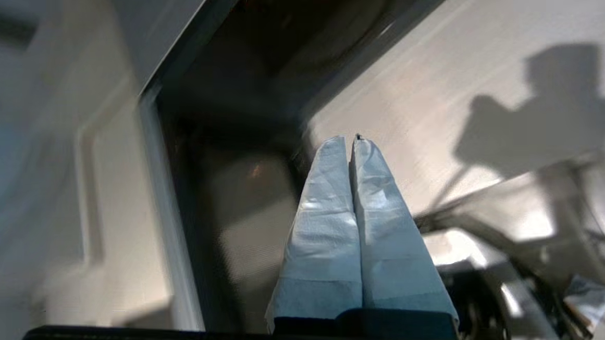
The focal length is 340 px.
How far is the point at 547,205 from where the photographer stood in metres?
0.359

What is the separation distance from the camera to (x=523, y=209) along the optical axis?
37.3 cm

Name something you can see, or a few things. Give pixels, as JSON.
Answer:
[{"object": "open door", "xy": [167, 202]}]

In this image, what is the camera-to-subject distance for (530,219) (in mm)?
370

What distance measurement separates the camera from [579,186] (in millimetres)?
341
